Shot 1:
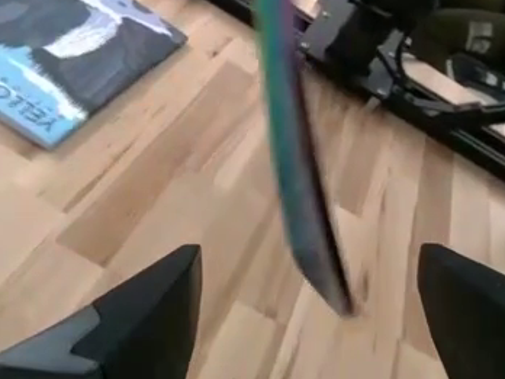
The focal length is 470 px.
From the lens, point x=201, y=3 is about 57.9cm away.
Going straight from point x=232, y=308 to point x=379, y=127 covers 32.3cm.
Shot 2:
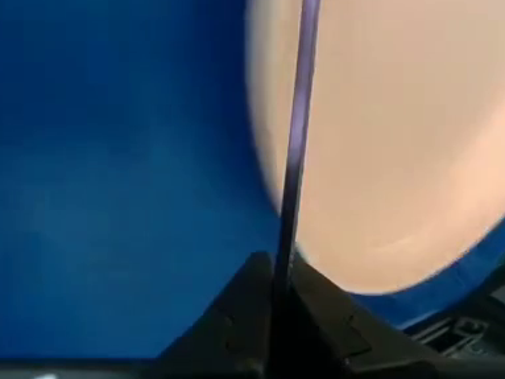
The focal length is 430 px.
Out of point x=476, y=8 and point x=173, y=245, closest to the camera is point x=173, y=245.
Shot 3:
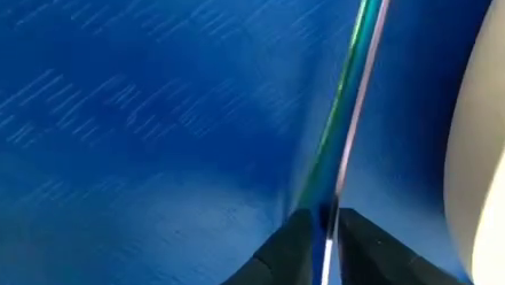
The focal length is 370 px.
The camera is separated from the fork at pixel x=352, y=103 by 10.8cm.
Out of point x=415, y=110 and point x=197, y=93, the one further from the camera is point x=415, y=110.
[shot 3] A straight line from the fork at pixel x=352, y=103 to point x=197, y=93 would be 4.6cm long.
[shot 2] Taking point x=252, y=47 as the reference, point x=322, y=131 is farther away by 6.6cm.
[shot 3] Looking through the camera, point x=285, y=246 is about 7.7cm away.
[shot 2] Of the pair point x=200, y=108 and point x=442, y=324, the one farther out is point x=442, y=324.
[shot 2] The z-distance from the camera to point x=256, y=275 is 8.8cm.
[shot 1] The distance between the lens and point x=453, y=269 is 8.9cm.
